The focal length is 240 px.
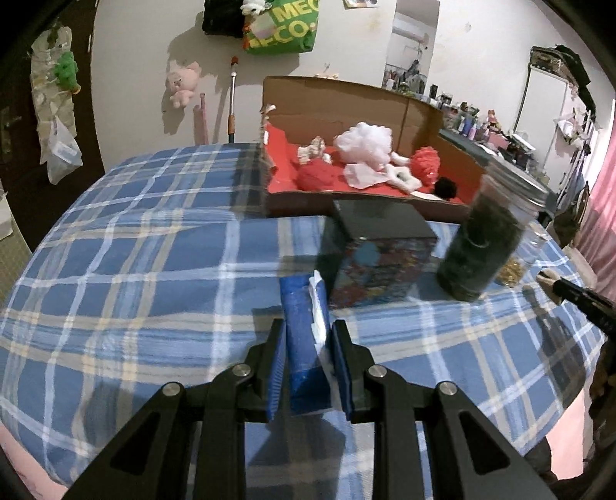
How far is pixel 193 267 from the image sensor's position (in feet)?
0.58

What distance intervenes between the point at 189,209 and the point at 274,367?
206 mm

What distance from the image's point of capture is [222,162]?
13.00 inches

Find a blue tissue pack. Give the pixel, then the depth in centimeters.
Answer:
[305, 346], 11.1 centimeters

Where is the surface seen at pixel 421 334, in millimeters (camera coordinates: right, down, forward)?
(85, 50, 158)

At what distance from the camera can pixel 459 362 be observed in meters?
0.14

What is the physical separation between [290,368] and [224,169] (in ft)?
1.00

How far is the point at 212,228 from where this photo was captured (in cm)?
21.0

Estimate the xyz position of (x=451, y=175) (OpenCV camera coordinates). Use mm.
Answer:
(274, -175, 367)

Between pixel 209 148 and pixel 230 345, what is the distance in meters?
0.39

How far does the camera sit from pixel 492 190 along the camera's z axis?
12.8 centimetres

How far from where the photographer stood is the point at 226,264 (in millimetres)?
182

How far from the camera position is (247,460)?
9.0 cm

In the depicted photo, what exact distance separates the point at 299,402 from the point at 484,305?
7.58 inches

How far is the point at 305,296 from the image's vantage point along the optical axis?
0.406 ft

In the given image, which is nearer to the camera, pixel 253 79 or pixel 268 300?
pixel 268 300

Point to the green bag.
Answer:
(282, 27)

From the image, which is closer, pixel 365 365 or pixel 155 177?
pixel 365 365

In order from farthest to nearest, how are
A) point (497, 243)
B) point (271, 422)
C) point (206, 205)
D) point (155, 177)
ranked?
1. point (155, 177)
2. point (206, 205)
3. point (497, 243)
4. point (271, 422)
